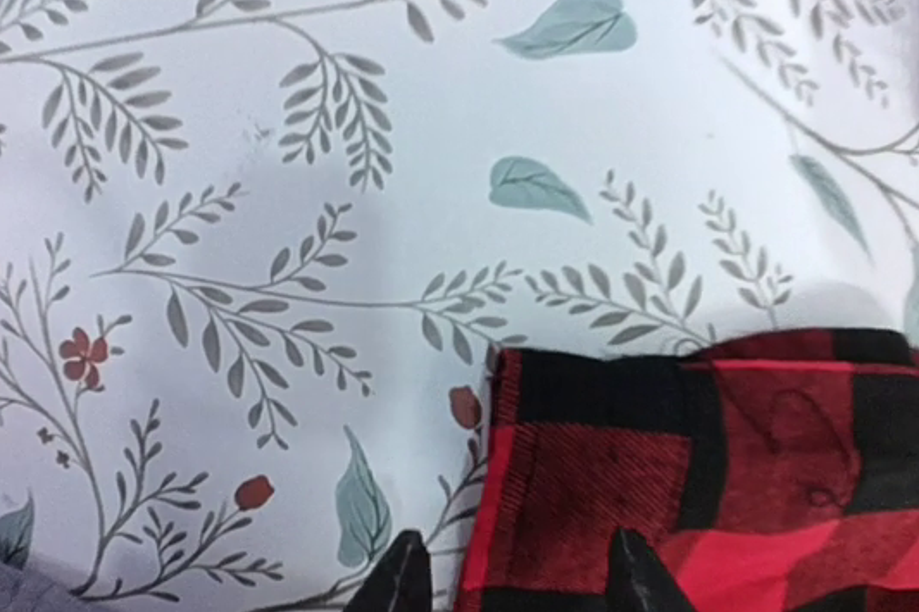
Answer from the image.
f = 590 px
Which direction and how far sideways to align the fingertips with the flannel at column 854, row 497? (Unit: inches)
right 2.9 in
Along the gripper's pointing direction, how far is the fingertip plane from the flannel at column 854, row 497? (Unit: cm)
1.3 cm
